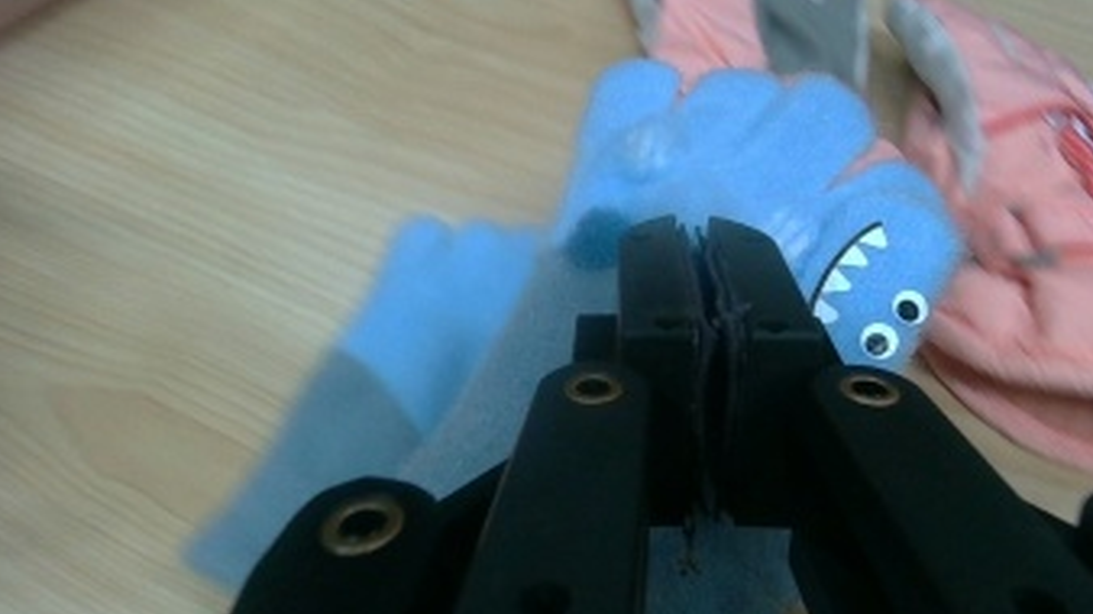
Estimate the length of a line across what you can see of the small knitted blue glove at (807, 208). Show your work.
Physical size ≈ 6.2 cm
Edges: (583, 127), (954, 262)
Apparent size = √((954 - 583)² + (262 - 127)²) = 395 px
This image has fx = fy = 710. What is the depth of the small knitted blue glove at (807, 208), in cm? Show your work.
Depth = focal length · physical size / apparent size = 710 · 6.2 / 395 = 11.1 cm
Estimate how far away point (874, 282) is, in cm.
9.7
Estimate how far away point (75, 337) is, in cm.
21.2
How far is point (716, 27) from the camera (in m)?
0.258
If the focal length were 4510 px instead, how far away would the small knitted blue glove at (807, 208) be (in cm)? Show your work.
Depth = focal length · physical size / apparent size = 4510 · 6.2 / 395 = 70.8 cm
